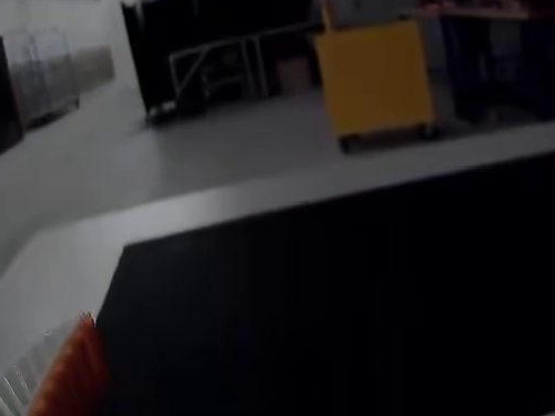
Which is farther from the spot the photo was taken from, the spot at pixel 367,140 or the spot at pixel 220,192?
Out of the spot at pixel 367,140 and the spot at pixel 220,192, the one further from the camera is the spot at pixel 367,140.

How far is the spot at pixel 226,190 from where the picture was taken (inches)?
The range from the camera to the spot at pixel 226,190 is 43.0 in.

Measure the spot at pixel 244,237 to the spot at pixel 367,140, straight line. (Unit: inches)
distance from the spot at pixel 244,237 to the spot at pixel 367,140 is roughly 132.3 in

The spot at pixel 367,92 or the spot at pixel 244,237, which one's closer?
Of the spot at pixel 244,237 and the spot at pixel 367,92, the lower depth value goes to the spot at pixel 244,237.

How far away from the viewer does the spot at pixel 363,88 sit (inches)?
Seen from the camera, the spot at pixel 363,88 lies at a depth of 150.8 in.

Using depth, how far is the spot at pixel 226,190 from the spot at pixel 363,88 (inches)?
The spot at pixel 226,190 and the spot at pixel 363,88 sit about 114.3 in from each other.

